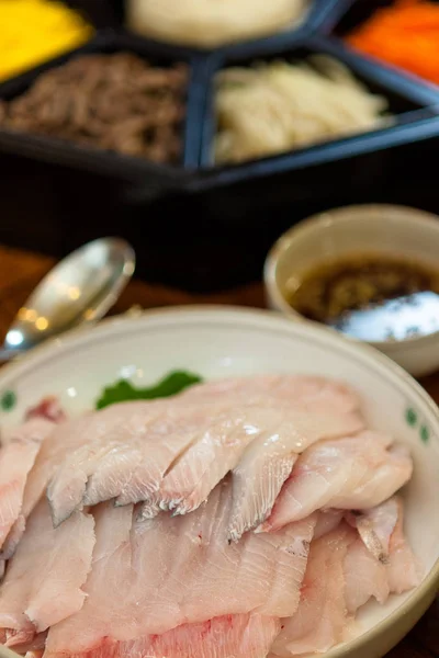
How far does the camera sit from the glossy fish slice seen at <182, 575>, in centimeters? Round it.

41 cm

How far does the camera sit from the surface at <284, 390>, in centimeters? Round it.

49 cm

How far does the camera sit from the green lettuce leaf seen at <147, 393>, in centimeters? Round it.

52 cm

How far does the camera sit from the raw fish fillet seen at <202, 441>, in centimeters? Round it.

43 cm

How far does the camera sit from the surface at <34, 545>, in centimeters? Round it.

43 cm

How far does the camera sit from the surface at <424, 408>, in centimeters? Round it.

46 cm

